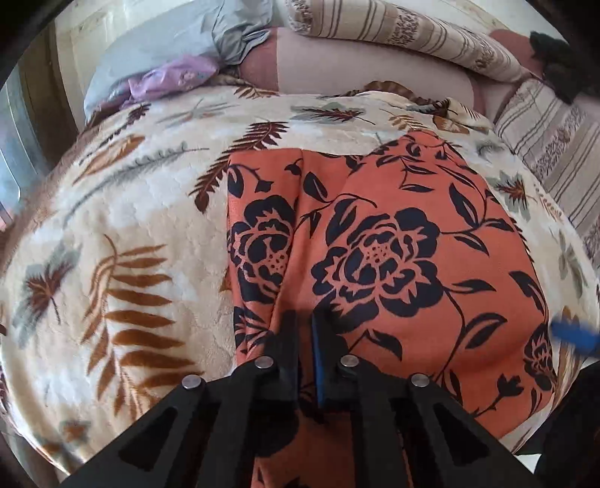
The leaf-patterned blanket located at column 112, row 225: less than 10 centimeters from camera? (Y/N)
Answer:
N
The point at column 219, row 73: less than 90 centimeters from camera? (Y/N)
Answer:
Y
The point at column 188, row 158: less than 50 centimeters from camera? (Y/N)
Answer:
Y
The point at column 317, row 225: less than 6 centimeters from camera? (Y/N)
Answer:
N
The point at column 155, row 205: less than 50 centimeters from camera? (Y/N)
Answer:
Y
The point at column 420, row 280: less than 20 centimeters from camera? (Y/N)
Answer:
Y
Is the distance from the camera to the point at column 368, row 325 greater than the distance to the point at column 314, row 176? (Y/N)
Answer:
N
